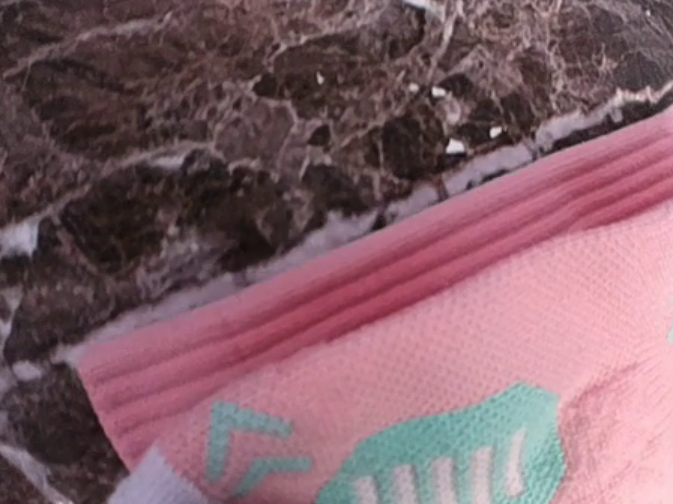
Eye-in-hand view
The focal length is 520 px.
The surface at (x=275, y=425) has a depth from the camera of 74 mm.
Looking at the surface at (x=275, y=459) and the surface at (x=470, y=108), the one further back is the surface at (x=470, y=108).
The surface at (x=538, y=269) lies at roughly 83 mm from the camera.
